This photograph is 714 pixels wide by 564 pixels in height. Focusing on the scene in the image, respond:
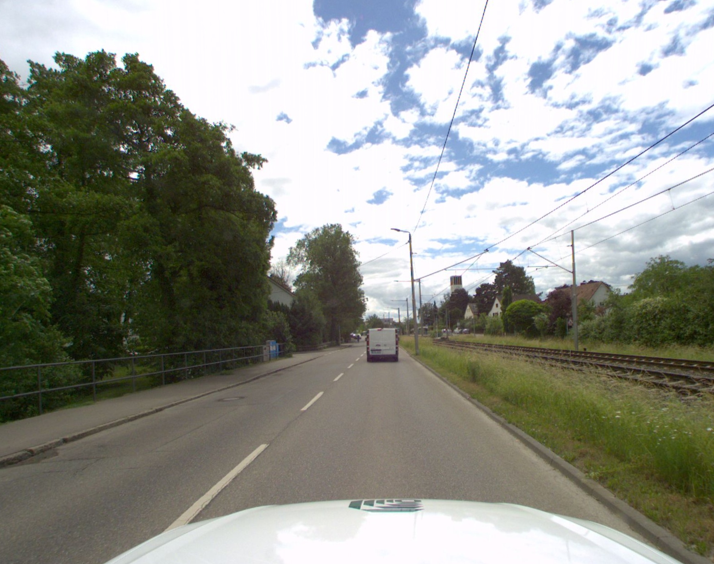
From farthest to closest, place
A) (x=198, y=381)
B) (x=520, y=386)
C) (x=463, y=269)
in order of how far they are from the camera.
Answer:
(x=463, y=269)
(x=198, y=381)
(x=520, y=386)

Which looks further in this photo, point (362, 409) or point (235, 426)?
point (362, 409)

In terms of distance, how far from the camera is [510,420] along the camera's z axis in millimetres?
6979

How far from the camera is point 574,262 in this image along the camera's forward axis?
102 ft

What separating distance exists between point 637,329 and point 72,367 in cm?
3792

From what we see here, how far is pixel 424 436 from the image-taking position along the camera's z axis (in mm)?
6443

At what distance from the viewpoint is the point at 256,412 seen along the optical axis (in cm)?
927

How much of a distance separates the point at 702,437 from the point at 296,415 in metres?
6.61

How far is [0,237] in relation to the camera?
10.8 meters

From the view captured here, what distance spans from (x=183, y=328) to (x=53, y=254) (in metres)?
10.6

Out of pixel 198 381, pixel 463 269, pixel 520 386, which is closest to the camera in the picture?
pixel 520 386

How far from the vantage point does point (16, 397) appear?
10.2 m

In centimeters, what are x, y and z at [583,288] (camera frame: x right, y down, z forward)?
(3909, 115, 7457)

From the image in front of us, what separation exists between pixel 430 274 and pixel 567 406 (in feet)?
83.7

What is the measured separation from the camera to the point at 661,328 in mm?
31041

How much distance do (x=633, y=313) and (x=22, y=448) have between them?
133 ft

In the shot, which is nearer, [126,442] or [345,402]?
[126,442]

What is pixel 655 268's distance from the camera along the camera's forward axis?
58529mm

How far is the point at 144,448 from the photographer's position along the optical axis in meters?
6.57

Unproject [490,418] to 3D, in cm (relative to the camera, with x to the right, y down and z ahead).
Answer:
(243, 243, 769)

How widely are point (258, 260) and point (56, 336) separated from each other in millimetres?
9171

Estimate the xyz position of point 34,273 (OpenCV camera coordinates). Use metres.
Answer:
(-8.27, -0.16, 11.93)

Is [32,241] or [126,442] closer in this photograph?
[126,442]
